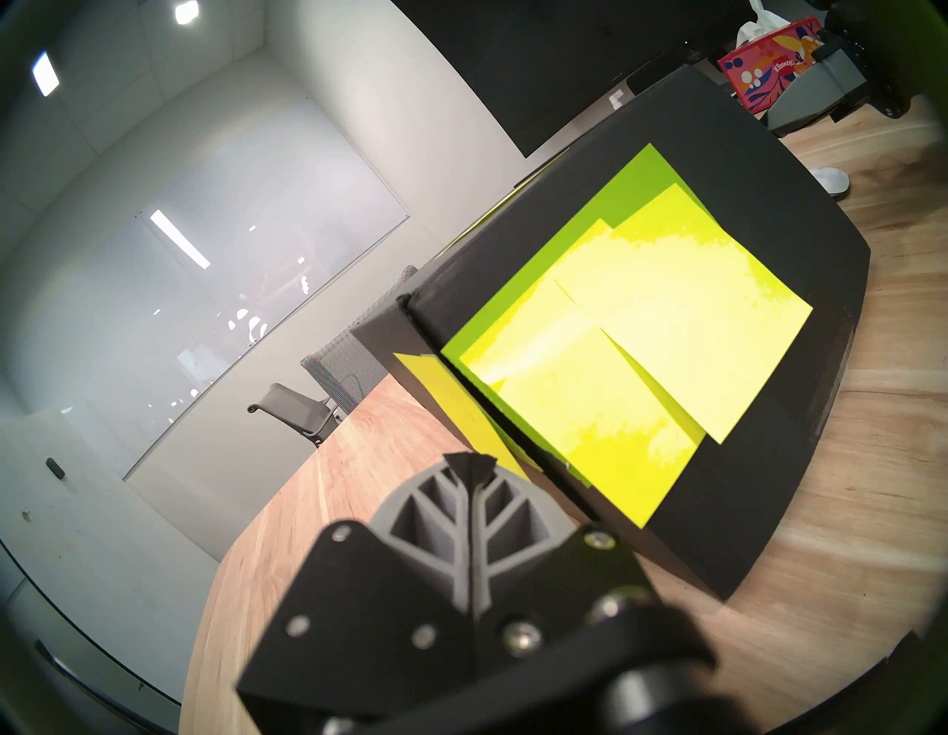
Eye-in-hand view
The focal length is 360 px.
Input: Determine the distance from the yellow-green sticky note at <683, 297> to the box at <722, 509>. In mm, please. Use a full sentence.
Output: The yellow-green sticky note at <683, 297> and the box at <722, 509> sit about 77mm from each other.
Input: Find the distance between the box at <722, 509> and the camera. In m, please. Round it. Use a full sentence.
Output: From where the picture was taken, the box at <722, 509> is about 0.11m away.
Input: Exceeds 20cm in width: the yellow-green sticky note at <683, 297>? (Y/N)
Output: N
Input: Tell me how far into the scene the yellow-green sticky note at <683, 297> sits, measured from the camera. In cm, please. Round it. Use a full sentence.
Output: In this image, the depth of the yellow-green sticky note at <683, 297> is roughly 13cm.
